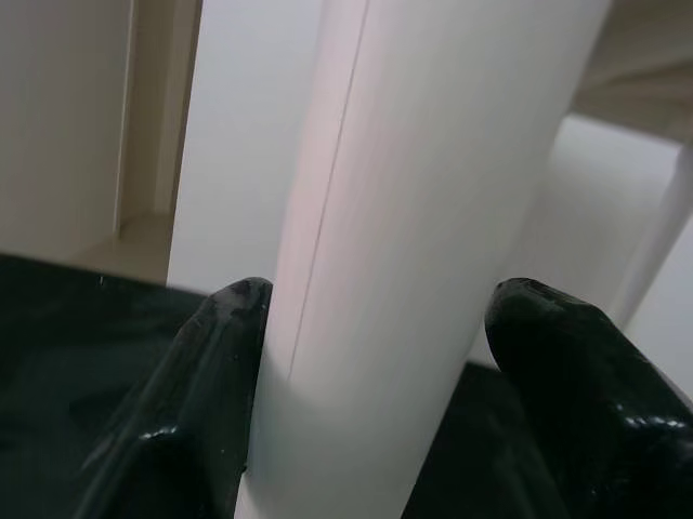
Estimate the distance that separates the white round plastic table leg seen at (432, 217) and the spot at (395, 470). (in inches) Estimated: 1.8 inches.
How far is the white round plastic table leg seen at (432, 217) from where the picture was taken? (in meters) It's 0.061 meters away.
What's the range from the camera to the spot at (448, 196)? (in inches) The spot at (448, 196) sits about 2.4 inches away.
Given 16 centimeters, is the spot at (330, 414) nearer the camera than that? Yes.
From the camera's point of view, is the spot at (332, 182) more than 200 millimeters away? No.
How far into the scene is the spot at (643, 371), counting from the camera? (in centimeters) 6.1 centimeters or so.
